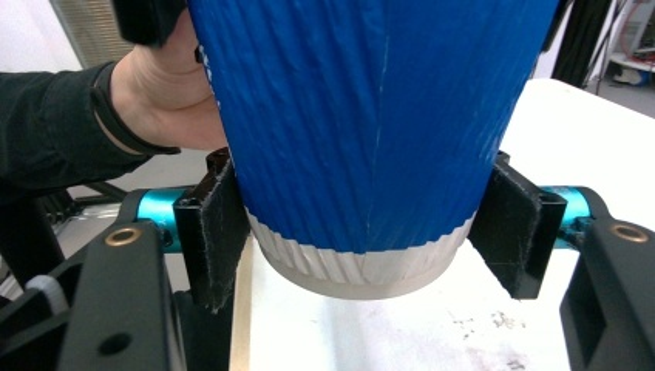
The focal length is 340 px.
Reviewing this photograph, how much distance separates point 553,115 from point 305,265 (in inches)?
21.16

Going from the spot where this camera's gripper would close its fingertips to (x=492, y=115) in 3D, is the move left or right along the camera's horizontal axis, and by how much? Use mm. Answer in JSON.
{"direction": "right", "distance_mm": 23}

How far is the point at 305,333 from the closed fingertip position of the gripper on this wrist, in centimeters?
15.5

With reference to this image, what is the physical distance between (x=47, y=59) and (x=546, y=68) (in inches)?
97.22

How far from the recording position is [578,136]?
42.9cm

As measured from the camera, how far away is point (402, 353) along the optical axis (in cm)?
21.5

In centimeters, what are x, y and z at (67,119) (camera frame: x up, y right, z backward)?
(4.6, -18.4, -23.5)

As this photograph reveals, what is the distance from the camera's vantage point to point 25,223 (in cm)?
35.4

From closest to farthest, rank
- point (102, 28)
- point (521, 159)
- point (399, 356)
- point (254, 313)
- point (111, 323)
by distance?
point (111, 323)
point (399, 356)
point (254, 313)
point (521, 159)
point (102, 28)

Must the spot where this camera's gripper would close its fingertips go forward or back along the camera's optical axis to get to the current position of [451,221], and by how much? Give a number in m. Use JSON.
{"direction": "back", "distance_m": 0.033}

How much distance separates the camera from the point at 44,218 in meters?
0.373

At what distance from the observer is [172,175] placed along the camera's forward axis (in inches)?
64.87

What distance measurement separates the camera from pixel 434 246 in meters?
0.081

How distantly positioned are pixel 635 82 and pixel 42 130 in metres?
3.034

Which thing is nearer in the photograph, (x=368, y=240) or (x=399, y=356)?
(x=368, y=240)

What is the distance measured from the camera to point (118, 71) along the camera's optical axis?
7.50 inches

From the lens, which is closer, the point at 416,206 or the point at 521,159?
the point at 416,206

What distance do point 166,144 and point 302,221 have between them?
167 millimetres

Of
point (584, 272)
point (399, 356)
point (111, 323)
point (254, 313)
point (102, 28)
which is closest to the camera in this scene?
point (111, 323)

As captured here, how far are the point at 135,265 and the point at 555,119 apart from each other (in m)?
0.556

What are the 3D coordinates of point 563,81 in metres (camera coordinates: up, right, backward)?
(0.395, 0.898, -1.268)

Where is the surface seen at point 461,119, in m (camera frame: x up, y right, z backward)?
(0.012, 0.025, -0.061)

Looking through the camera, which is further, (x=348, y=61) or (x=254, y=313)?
(x=254, y=313)

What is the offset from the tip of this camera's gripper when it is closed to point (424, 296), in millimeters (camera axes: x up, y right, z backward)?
(-76, 63, -137)

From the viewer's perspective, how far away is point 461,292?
0.816 feet

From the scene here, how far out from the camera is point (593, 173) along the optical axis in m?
0.360

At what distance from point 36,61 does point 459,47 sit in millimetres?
2483
